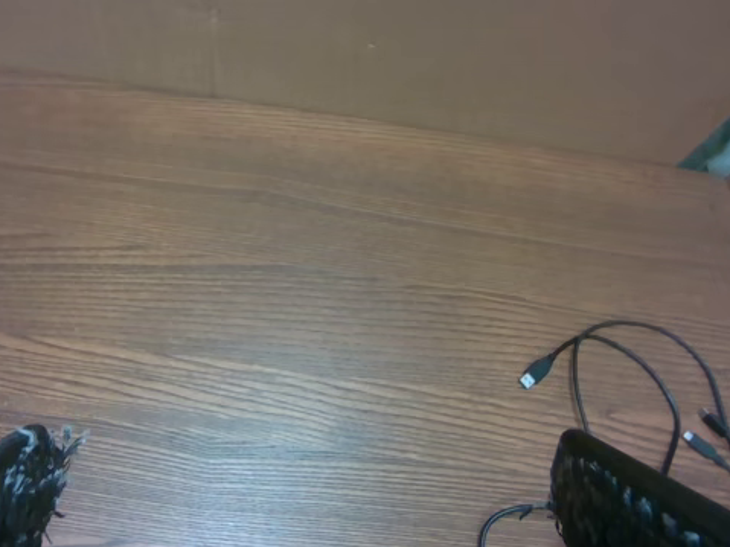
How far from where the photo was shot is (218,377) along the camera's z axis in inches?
18.39

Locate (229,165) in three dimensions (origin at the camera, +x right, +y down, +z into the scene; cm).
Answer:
(-17.1, -13.6, 60.7)

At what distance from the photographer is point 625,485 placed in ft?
0.256

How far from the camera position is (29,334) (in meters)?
0.450

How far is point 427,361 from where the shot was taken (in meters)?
0.520

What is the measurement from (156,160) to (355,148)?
0.257 m

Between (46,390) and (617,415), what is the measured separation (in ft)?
1.842

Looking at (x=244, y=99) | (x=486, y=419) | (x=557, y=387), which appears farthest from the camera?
(x=244, y=99)

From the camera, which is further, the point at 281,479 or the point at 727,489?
the point at 727,489

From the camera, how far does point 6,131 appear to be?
56.8cm

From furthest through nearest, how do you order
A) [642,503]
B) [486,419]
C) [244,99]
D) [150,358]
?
[244,99]
[486,419]
[150,358]
[642,503]

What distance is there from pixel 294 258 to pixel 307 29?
277 millimetres

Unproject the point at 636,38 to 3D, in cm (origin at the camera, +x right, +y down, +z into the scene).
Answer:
(30.8, -26.9, 59.5)

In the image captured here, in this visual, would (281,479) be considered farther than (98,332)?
No

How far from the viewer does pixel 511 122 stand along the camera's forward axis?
0.699 meters

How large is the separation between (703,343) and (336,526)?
0.466 meters

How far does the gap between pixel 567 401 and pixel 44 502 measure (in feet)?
1.717

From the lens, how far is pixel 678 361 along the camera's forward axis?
580 millimetres

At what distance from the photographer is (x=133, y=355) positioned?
460 mm

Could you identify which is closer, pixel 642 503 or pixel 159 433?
pixel 642 503

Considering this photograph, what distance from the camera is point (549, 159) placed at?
28.31 inches

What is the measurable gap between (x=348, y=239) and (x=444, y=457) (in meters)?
0.256

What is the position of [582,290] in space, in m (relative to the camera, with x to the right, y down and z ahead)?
(0.253, 0.020, 0.607)
